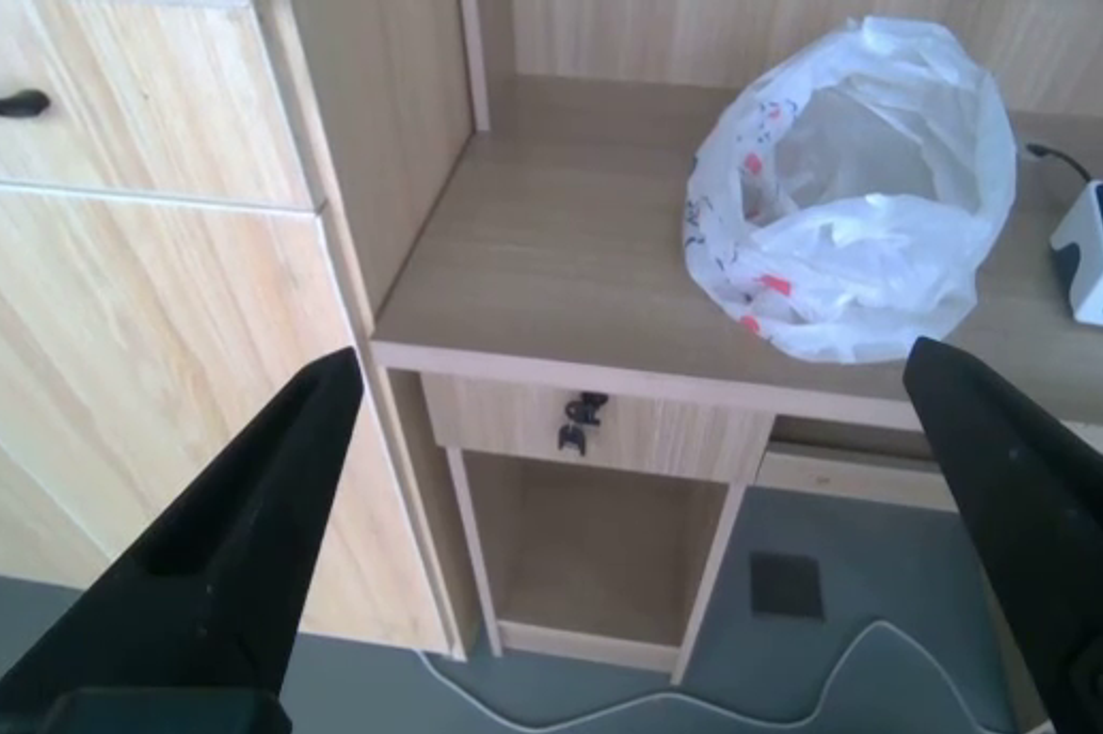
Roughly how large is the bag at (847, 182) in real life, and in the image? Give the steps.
Real span ≈ 26.3 cm
Edge pixels: (750, 85), (972, 307)
Span in pixels = √((972 − 750)² + (307 − 85)²) = 314 px
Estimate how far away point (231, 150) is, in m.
0.428
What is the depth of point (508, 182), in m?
0.669
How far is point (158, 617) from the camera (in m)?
0.075
